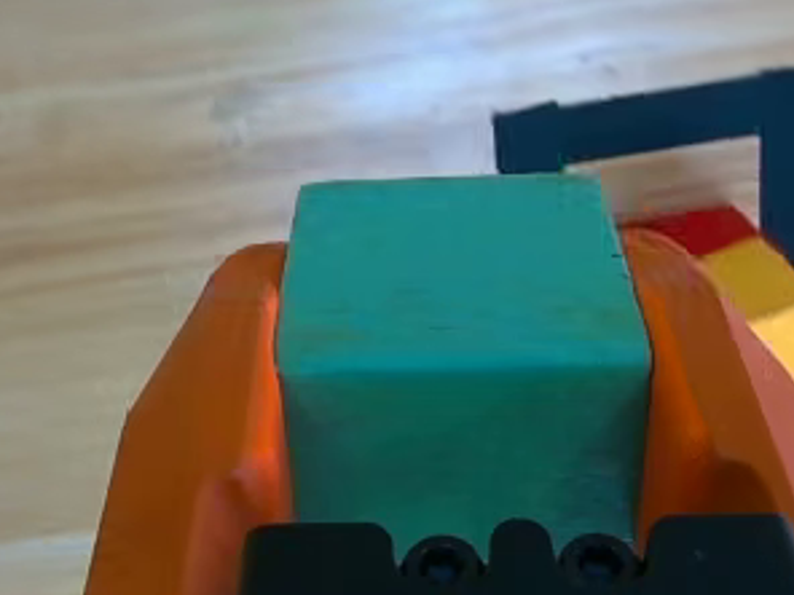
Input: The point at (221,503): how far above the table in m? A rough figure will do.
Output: Its height is 0.23 m.
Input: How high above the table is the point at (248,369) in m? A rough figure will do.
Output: It's 0.21 m up.
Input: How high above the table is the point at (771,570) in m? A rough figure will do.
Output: It's 0.25 m up.
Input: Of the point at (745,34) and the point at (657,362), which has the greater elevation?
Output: It's the point at (657,362).
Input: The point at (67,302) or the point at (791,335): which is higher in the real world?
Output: It's the point at (791,335).
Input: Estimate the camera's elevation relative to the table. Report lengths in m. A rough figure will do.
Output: It's 0.31 m up.
